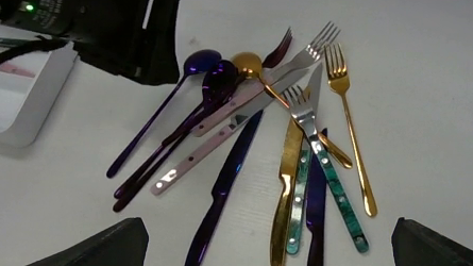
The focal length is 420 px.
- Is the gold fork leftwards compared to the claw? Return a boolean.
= false
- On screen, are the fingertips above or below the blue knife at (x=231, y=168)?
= below
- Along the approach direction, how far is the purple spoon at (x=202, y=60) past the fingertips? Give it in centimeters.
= 37
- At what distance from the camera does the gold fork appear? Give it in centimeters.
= 50
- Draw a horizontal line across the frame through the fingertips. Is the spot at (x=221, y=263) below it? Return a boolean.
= true
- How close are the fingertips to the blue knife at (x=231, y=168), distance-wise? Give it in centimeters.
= 32
